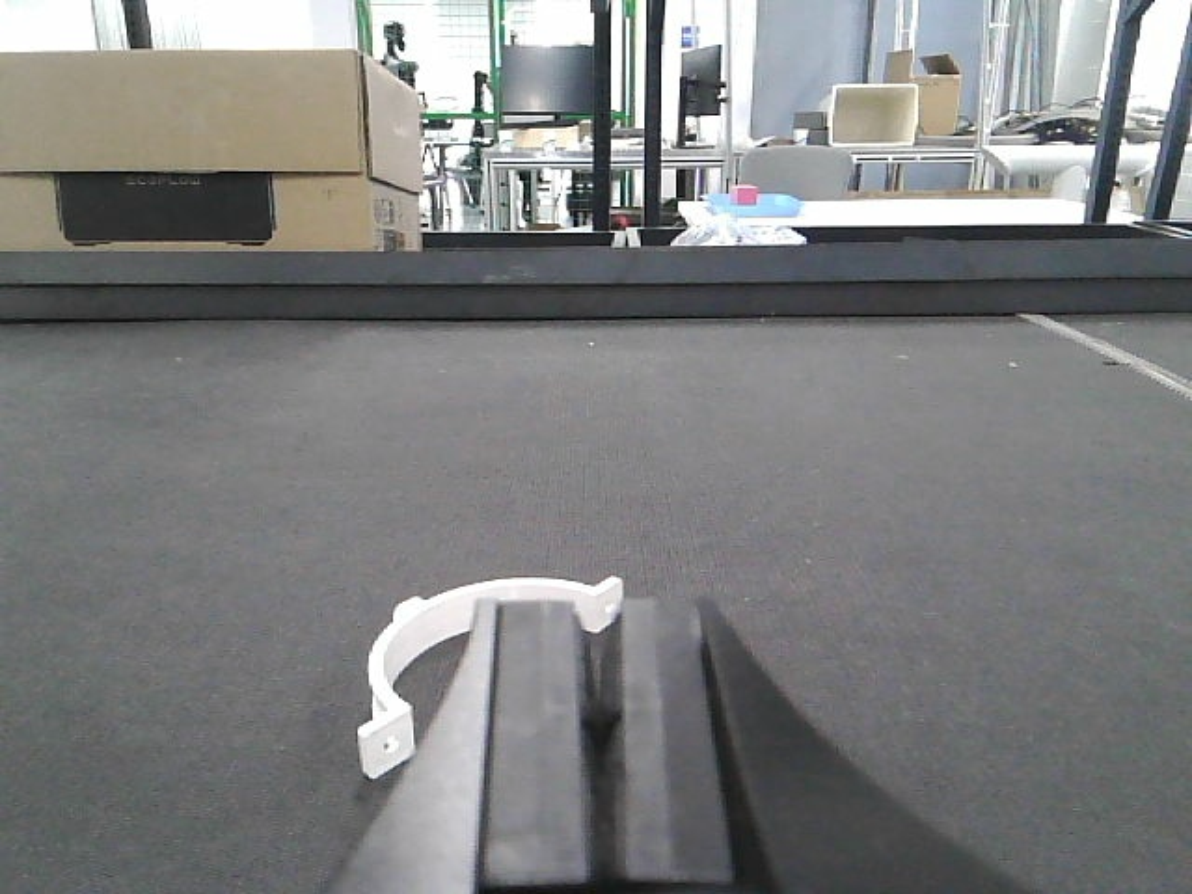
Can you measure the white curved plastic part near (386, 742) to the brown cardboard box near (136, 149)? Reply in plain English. I'd say 885 millimetres.
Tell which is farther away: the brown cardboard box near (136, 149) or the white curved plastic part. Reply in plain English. The brown cardboard box.
